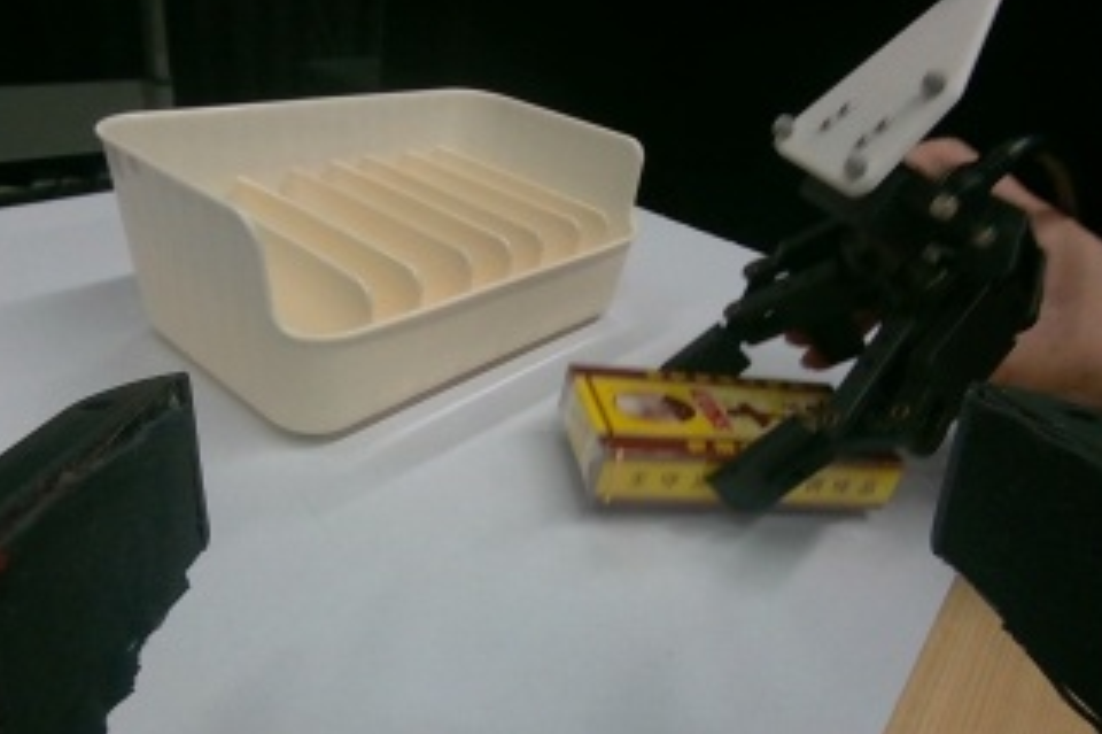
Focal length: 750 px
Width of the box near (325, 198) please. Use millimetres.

Maybe 225 mm.

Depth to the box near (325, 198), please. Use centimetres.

35.0 cm from the camera.

